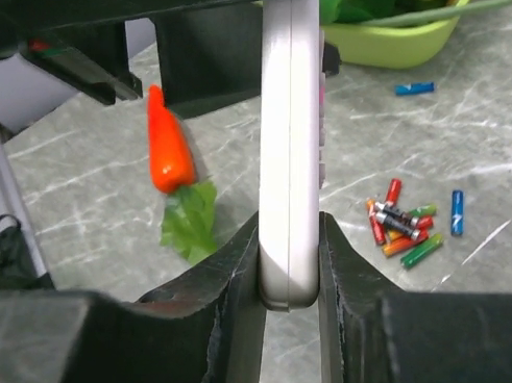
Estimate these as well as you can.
Input: Judging by the image, how wide do you think the orange toy carrot is? A rough figure will do.
Output: 4 centimeters
Input: The orange toy carrot @ (171, 163) from the red battery @ (378, 230), distance? A rough figure will do.
Output: 23 centimeters
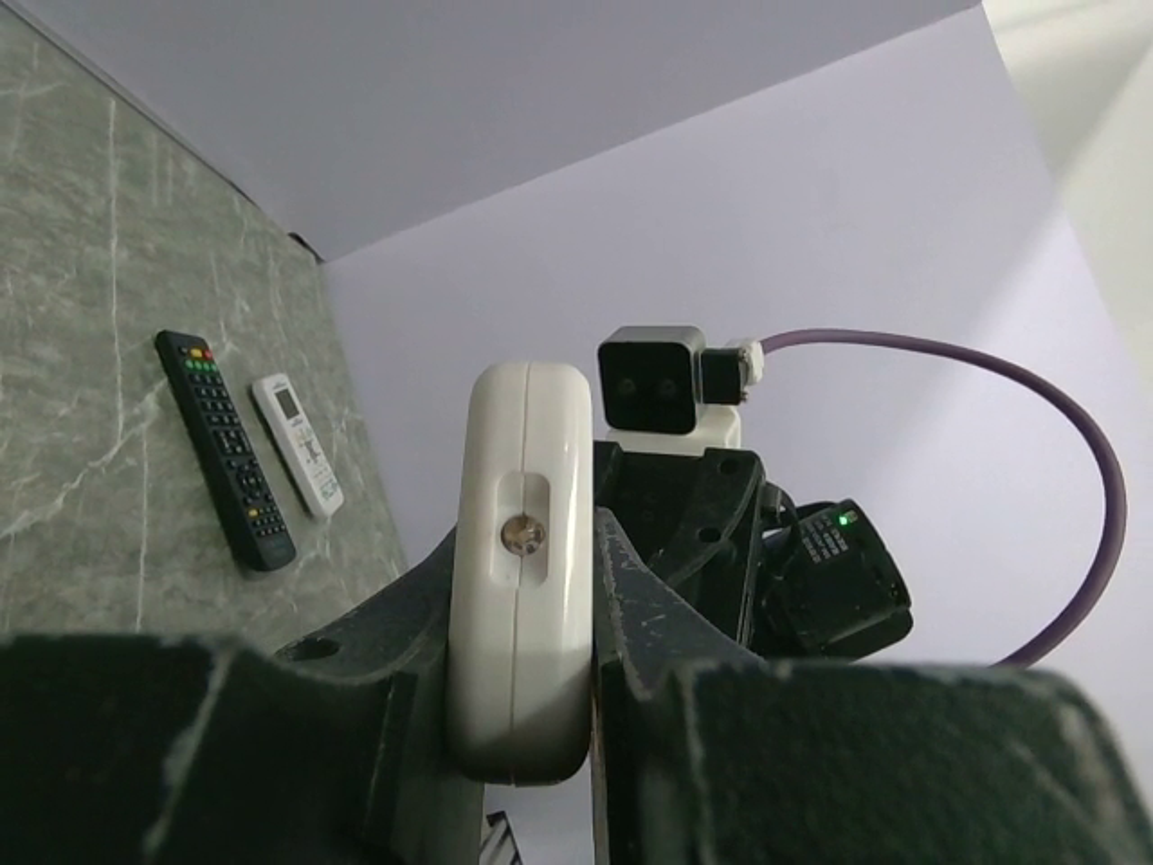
Input: Judging by the image, how wide do you think the long black remote is? A rough figure will do.
Output: 4 centimeters
Input: The long black remote @ (245, 509) from the remote control @ (274, 395), distance? A rough figure will do.
Output: 14 centimeters
